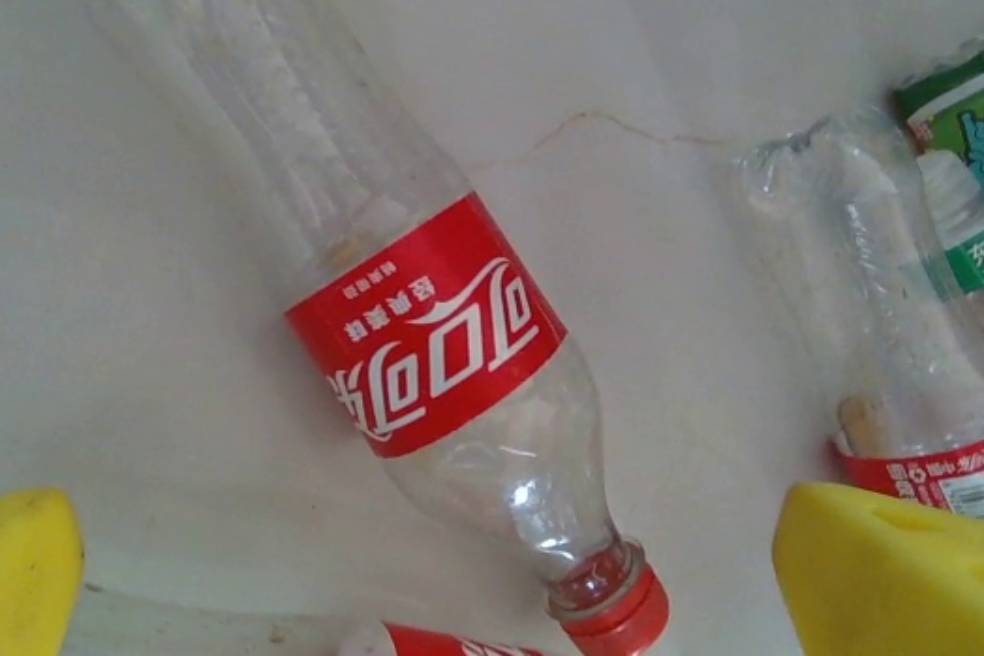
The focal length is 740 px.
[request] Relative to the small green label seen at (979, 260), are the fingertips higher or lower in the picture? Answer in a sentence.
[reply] The fingertips are lower in the picture.
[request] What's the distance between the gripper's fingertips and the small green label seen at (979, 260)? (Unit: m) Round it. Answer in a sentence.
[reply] The small green label seen at (979, 260) is located 0.29 m from the end effector's fingertips.
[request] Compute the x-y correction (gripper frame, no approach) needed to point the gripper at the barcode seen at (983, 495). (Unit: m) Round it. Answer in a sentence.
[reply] To line the gripper up with the barcode seen at (983, 495) in its own frame, it should move 0.18 m to the right and 0.10 m down.
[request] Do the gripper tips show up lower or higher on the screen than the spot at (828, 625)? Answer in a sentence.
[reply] In the image, the gripper tips appear higher than the spot at (828, 625).
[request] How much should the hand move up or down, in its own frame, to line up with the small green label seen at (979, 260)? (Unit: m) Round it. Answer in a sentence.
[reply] The up/down offset of the small green label seen at (979, 260) from the tool axis, in the tool frame, is 0.05 m down.
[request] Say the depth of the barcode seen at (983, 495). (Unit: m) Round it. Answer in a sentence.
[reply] From the lens, the barcode seen at (983, 495) is about 0.23 m away.
